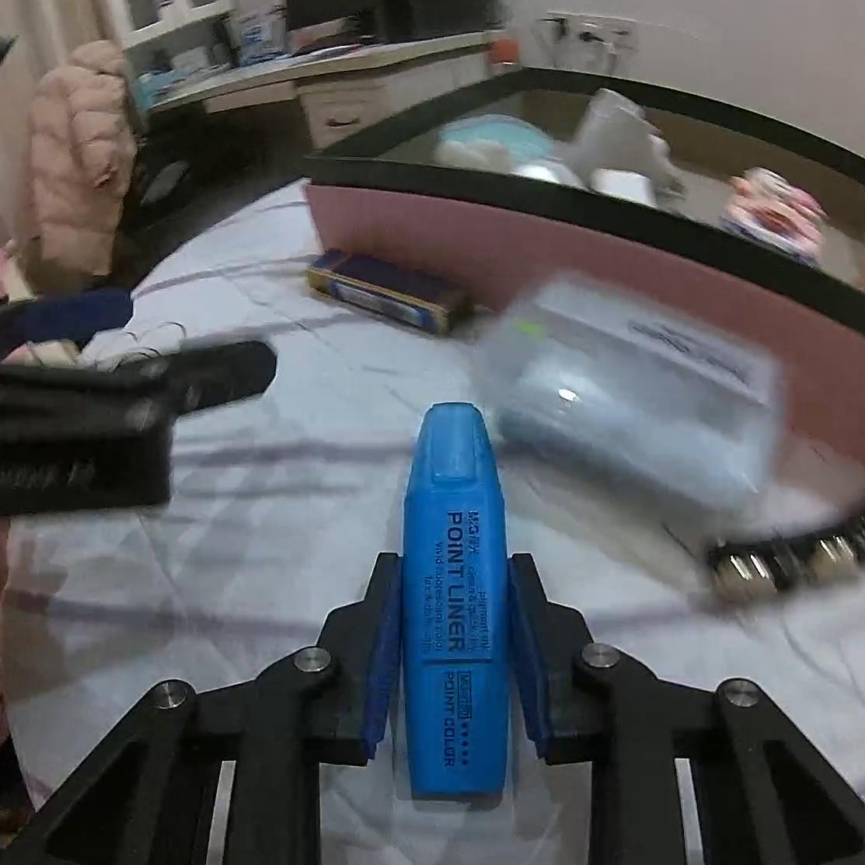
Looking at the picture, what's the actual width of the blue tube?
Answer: Probably around 24 millimeters.
